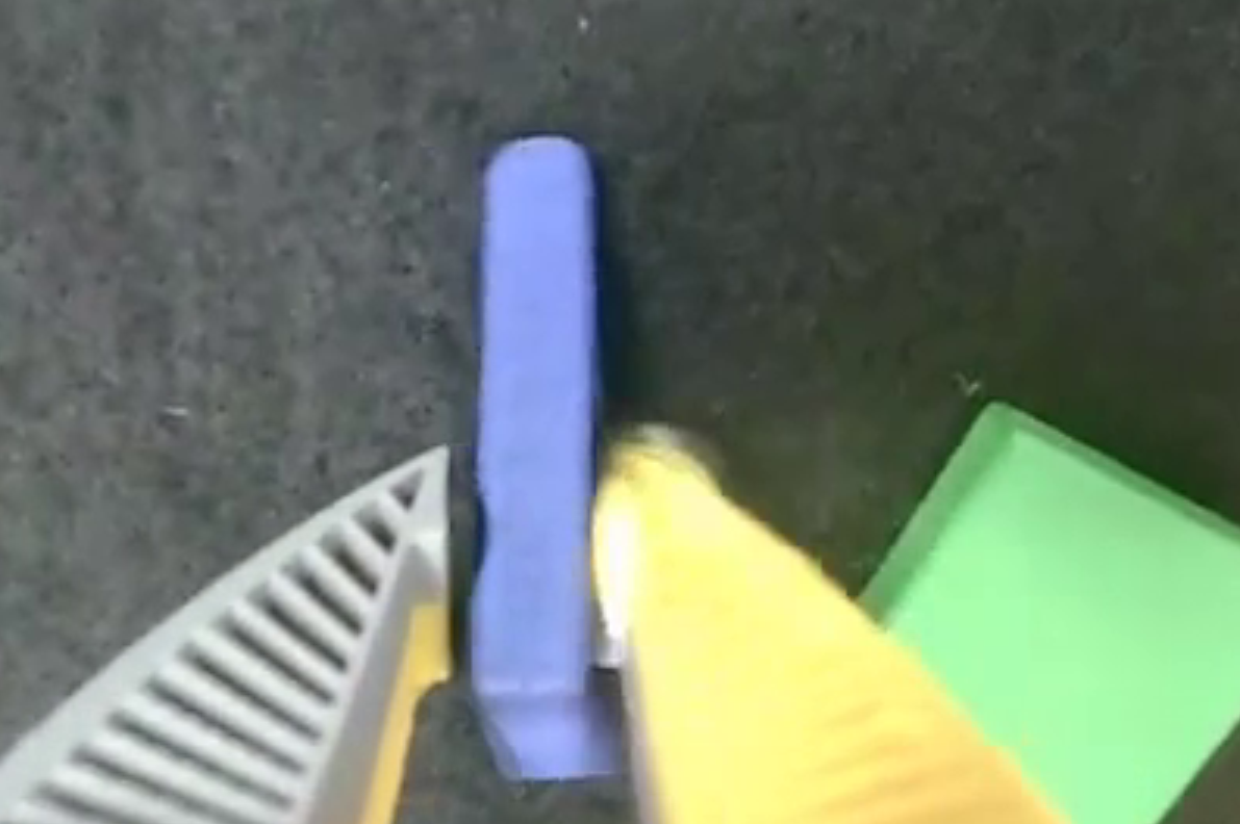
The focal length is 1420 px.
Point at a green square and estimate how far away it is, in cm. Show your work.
Position in the image: (1104, 622)
Opposite edges: (926, 499), (1226, 735)
Span in pixels = √((1226 − 926)² + (735 − 499)²) = 382 px
Actual span ≈ 3.5 cm
Distance = focal length × actual span / span in pixels = 1420 × 3.5 / 382 = 13.0 cm
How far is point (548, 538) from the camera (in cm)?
11.8
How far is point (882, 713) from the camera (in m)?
0.096
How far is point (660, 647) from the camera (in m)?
0.103
